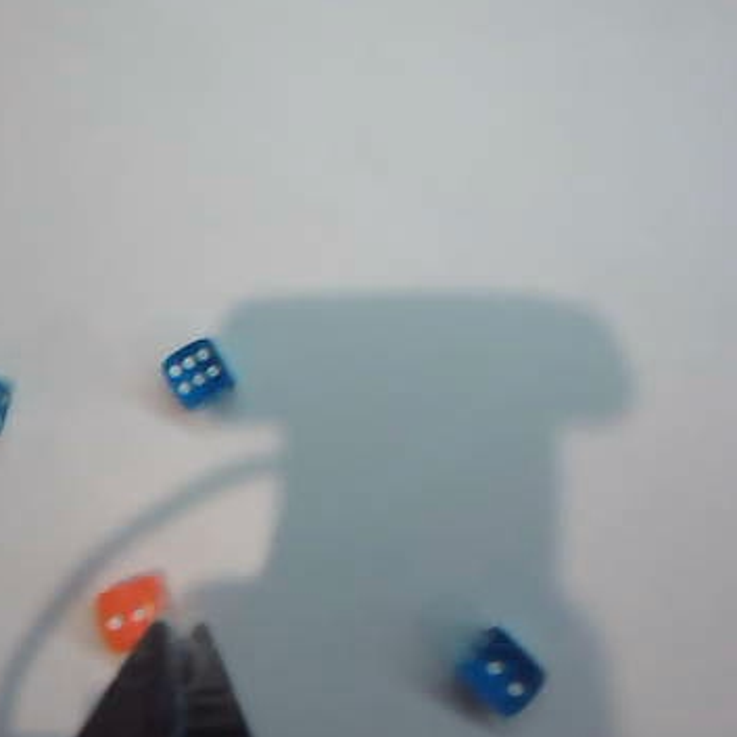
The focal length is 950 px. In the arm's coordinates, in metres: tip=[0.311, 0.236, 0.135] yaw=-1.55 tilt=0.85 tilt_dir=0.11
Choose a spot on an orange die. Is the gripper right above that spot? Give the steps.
Orange die: pixel (132, 604)
Where the gripper would land: (274, 584)
Gap right in the image ≈ -0.026 m
Gap up in the image ≈ -0.003 m
Image right, in the arm's axes = (cos(yaw), sin(yaw)) = (cos(-1.55), sin(-1.55)) = (0.021, -1.000)
Image up, in the arm's axes = (-sin(yaw), cos(yaw)) = (1.000, 0.021)
Move = gap right * image right + gap up * image up = -0.026 * (0.021, -1.000) + (-0.003) * (1.000, 0.021) = (-0.004, 0.026) m
Target = tip + move = (0.311, 0.236) + (-0.004, 0.026) = (0.307, 0.262) m
Length of the move = sqrt((-0.004)^2 + 0.026^2) = 0.026 m
Lined up (within 0.02 m)? 0.026 >= 0.02, so no
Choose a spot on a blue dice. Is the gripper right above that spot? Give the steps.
Blue dice: pixel (497, 675)
Where the gripper would land: (274, 584)
Gap right in the image ≈ 0.043 m
Gap up in the image ≈ -0.014 m
Image right, in the arm's axes = (cos(yaw), sin(yaw)) = (cos(-1.55), sin(-1.55)) = (0.021, -1.000)
Image up, in the arm's axes = (-sin(yaw), cos(yaw)) = (1.000, 0.021)
Move = gap right * image right + gap up * image up = 0.043 * (0.021, -1.000) + (-0.014) * (1.000, 0.021) = (-0.013, -0.043) m
Target = tip + move = (0.311, 0.236) + (-0.013, -0.043) = (0.298, 0.193) m
Length of the move = sqrt((-0.013)^2 + (-0.043)^2) = 0.045 m
Lined up (within 0.02 m)? 0.045 >= 0.02, so no
